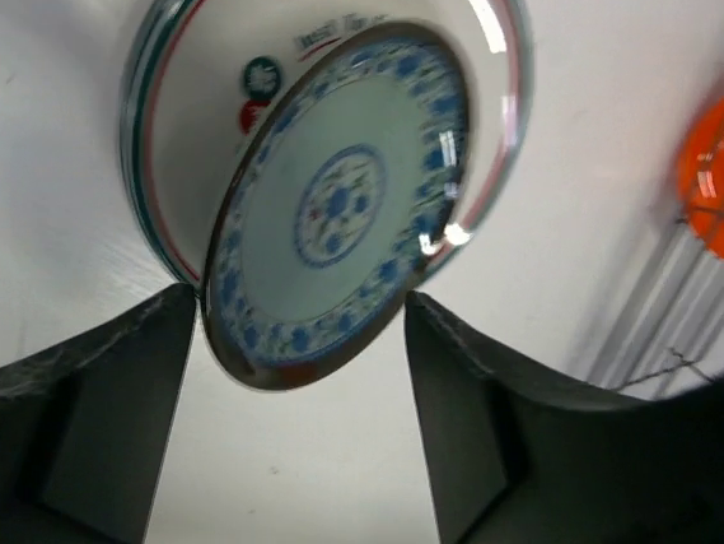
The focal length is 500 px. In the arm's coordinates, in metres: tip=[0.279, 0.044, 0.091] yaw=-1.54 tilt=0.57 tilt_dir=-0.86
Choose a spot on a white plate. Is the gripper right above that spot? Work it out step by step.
White plate: at (258, 3)
Where the gripper would land: (216, 190)
Error right in the image: about 0.016 m
Error up in the image: about 0.075 m
Image right, in the arm's axes = (cos(yaw), sin(yaw)) = (cos(-1.54), sin(-1.54)) = (0.031, -1.000)
Image up, in the arm's axes = (-sin(yaw), cos(yaw)) = (1.000, 0.031)
Move = error right * image right + error up * image up = 0.016 * (0.031, -1.000) + 0.075 * (1.000, 0.031) = (0.075, -0.014) m
Goal = tip + move = (0.279, 0.044) + (0.075, -0.014) = (0.354, 0.030) m
Distance to move = sqrt(0.075^2 + (-0.014)^2) = 0.076 m
Lined up (within 0.02 m)? 0.076 >= 0.02, so no
